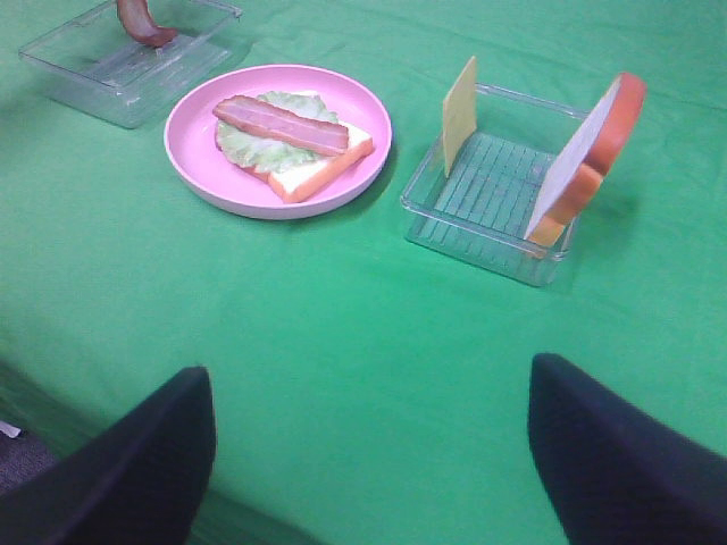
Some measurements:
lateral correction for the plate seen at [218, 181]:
left
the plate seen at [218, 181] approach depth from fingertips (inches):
15.6
